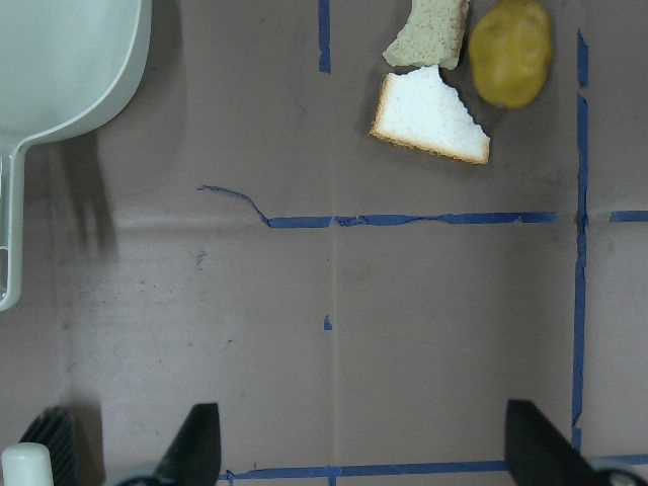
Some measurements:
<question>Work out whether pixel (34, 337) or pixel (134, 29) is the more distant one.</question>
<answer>pixel (34, 337)</answer>
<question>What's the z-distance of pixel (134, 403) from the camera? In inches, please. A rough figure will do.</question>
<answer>17</answer>
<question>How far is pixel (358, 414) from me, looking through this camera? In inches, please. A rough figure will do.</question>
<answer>18</answer>
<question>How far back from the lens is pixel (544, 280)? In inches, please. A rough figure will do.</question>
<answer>17</answer>
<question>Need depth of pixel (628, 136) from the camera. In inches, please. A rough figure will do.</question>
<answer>17</answer>
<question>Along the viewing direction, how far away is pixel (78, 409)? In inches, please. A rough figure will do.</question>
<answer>17</answer>
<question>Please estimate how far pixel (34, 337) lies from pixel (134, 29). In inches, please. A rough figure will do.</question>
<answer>11</answer>
